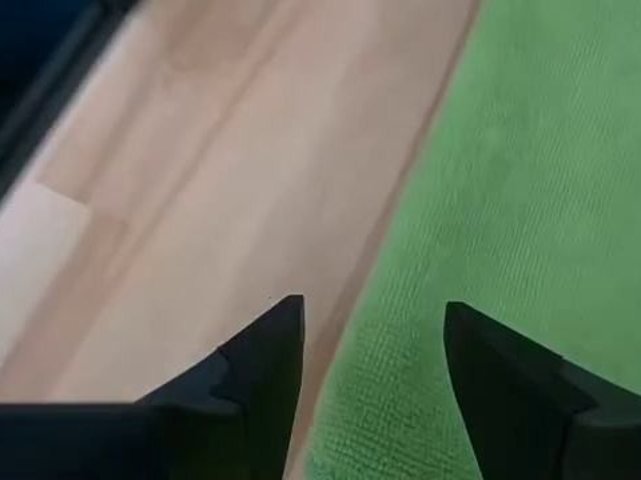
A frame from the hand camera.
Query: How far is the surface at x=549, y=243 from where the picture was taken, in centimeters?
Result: Looks like 14.4cm.
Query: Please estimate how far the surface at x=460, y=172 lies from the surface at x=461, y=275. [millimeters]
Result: Close to 38mm.
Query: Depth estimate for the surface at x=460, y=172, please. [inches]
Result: Maybe 6.1in.
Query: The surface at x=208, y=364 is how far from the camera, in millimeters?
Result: The depth is 69mm.
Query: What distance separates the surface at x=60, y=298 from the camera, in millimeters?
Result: I'd estimate 155mm.
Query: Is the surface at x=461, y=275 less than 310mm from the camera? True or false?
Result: True
